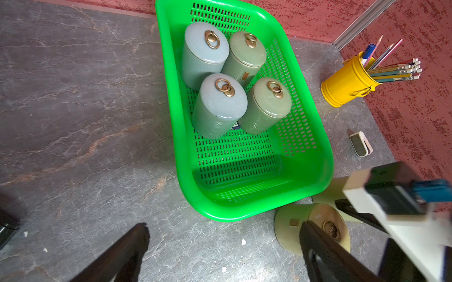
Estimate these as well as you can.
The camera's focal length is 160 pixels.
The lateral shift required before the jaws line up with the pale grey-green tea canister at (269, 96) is three inches right.
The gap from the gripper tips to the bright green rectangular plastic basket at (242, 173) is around nine inches.
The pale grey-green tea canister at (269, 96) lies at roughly eleven inches from the camera.
